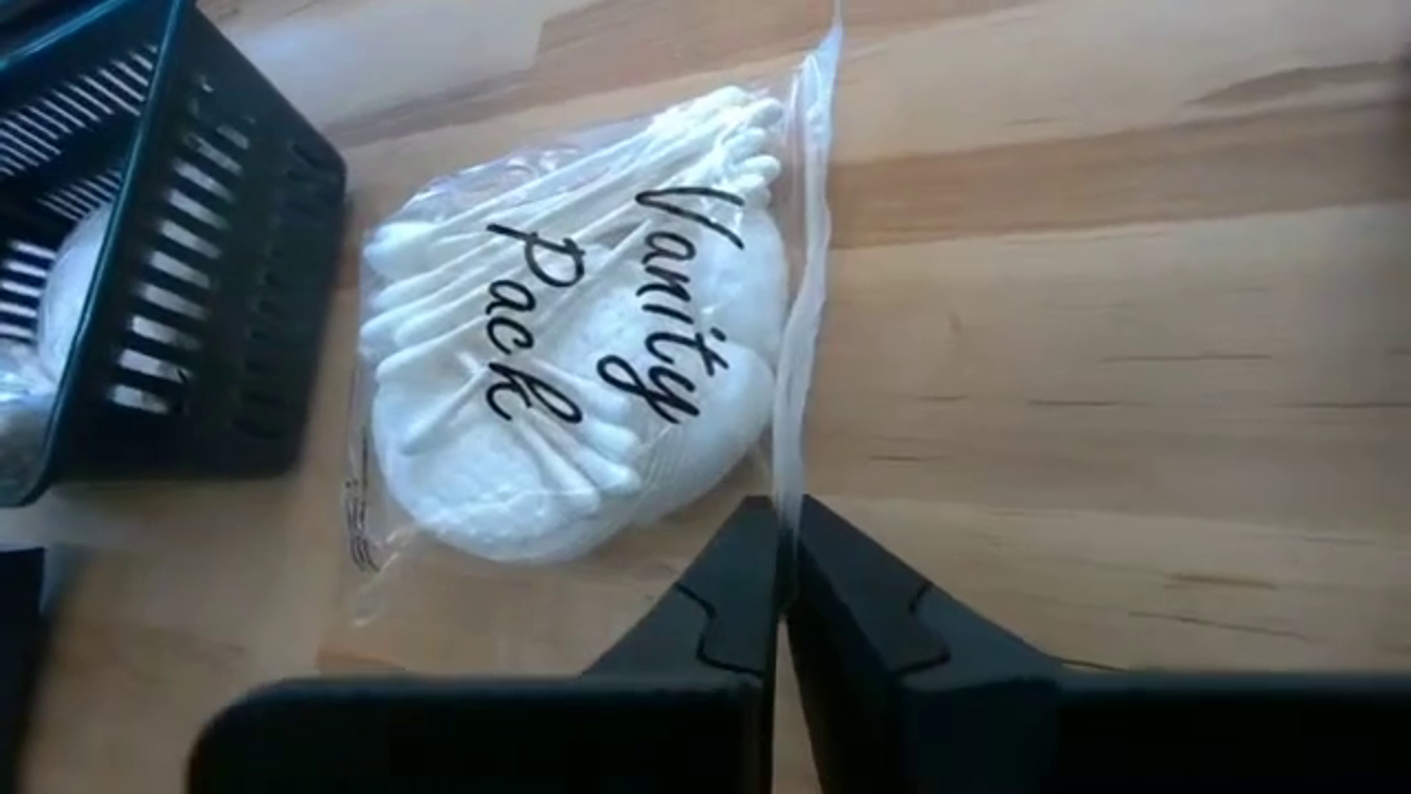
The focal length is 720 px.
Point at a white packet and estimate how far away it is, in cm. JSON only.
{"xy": [596, 274], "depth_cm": 12.0}
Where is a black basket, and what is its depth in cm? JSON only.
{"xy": [148, 124], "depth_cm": 13.5}
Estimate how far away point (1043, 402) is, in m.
0.102
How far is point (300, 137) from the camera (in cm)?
17.0
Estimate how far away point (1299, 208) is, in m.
0.094
